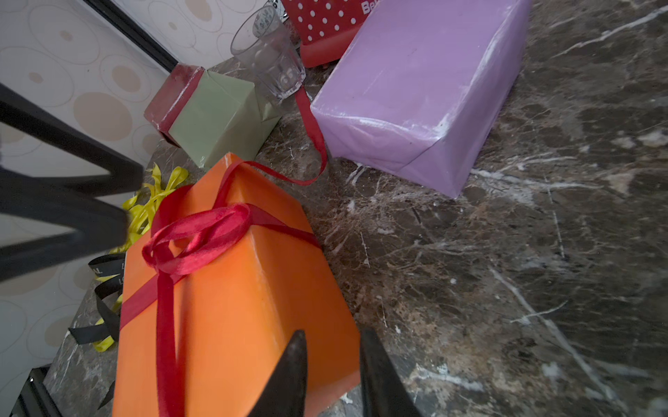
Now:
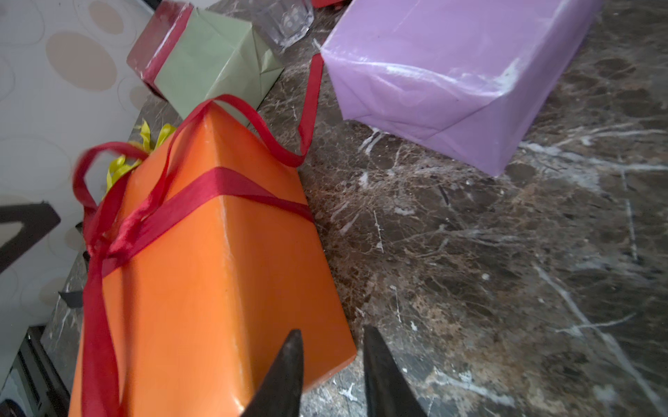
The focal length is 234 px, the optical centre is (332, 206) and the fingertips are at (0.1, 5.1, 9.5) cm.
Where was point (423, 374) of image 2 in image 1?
[407, 371]
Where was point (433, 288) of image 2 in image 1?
[412, 294]
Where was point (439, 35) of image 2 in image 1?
[396, 97]
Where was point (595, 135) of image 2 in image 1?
[527, 162]
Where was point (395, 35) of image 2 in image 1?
[365, 96]
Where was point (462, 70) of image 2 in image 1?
[412, 122]
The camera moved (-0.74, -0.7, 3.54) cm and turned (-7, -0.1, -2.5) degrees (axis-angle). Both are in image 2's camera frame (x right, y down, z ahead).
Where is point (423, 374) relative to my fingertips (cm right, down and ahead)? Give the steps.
Same point in image 1: (407, 371)
Lens distortion: small
With the camera's turn undone = (407, 371) rotated by (7, 0.1, 2.5) degrees = (396, 334)
Parallax in y = 334 − 374 = -40 px
Pixels from centre = 334 − 206 = 128 px
Depth = (focal length × move down − pixels from centre × move ahead) ÷ parallax = (234 × (-0.7) − 128 × 3.54) ÷ (-40) = (-163.8 − 453.12) ÷ (-40) = -616.92 ÷ (-40) = 15.4 cm
Right of the camera ≈ 6.0 cm
Down from the camera ≈ 10.3 cm
Offset = (right, down, depth) − fingertips = (6.0, 10.3, 15.4) − (0.1, 5.1, 9.5) = (5.9, 5.2, 5.9) cm
If I closed now, would that point be between the fingertips? no
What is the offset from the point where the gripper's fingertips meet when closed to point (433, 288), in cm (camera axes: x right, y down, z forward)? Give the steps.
Same point in image 1: (412, 294)
Lens distortion: small
With the camera's turn undone = (412, 294) rotated by (7, 0.1, 2.5) degrees = (406, 266)
Parallax in x = 406 − 433 = -27 px
Pixels from centre = 406 − 332 = 74 px
Depth = (focal length × move right − pixels from centre × move ahead) ÷ parallax = (234 × (-0.74) − 74 × 3.54) ÷ (-27) = (-173.16 − 261.96) ÷ (-27) = -435.12 ÷ (-27) = 16.1 cm
Right of the camera ≈ 7.0 cm
Down from the camera ≈ 5.2 cm
Offset = (right, down, depth) − fingertips = (7.0, 5.2, 16.1) − (0.1, 5.1, 9.5) = (6.9, 0.1, 6.6) cm
If I closed now, would that point be between the fingertips? no
